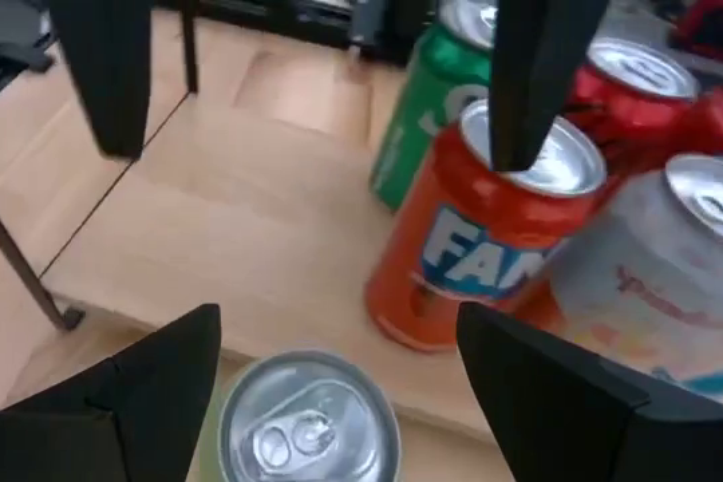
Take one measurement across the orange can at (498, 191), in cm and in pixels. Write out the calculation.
Physical size ≈ 12.5 cm
Edge pixels: (374, 320), (567, 121)
Apparent size = √((567 − 374)² + (320 − 121)²) = 277 px
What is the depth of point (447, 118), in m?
0.235
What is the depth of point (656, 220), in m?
0.155
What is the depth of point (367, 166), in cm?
31.7
